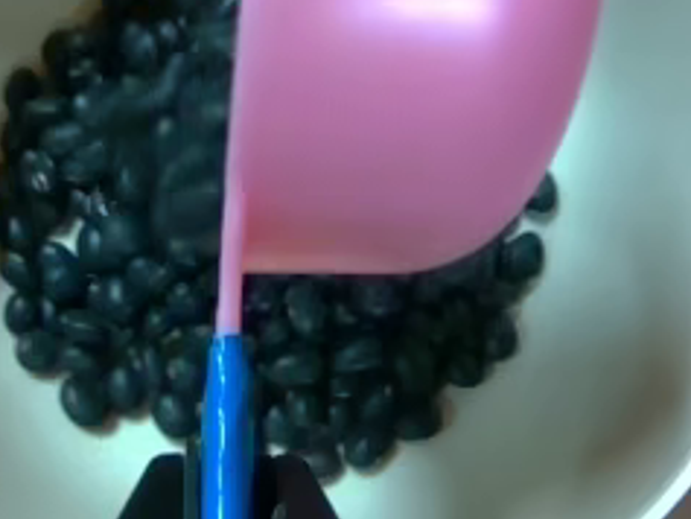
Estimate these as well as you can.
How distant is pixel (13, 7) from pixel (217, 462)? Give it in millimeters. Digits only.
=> 148
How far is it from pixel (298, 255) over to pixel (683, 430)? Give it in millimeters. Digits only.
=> 71
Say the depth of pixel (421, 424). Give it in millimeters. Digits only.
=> 200
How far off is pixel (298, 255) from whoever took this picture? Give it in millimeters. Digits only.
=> 108
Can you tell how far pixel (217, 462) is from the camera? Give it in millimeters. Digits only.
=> 84
